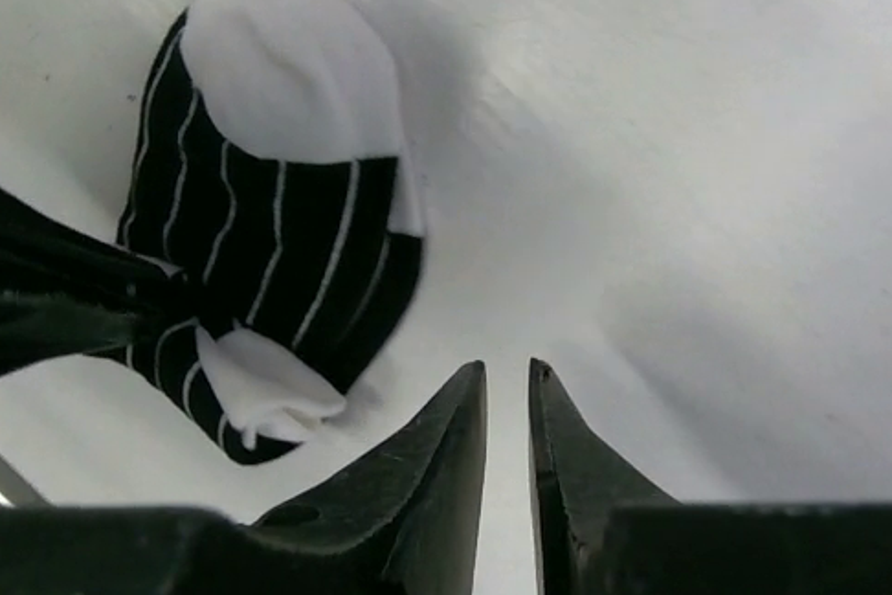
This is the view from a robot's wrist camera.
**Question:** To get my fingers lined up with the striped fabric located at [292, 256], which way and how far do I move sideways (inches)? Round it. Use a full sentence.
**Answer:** Seen from the wrist camera, the striped fabric located at [292, 256] is offset from the fingertips by 2 inches to the left.

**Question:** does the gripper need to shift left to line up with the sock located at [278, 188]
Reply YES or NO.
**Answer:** YES

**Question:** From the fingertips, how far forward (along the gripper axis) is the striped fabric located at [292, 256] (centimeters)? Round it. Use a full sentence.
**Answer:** Projected onto the approach axis, the distance from the fingertips to the striped fabric located at [292, 256] comes to 5 centimeters.

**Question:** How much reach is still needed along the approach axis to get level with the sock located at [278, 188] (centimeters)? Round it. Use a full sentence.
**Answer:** Depth-wise, along the approach, the sock located at [278, 188] lies in front of the fingers by 6 centimeters.

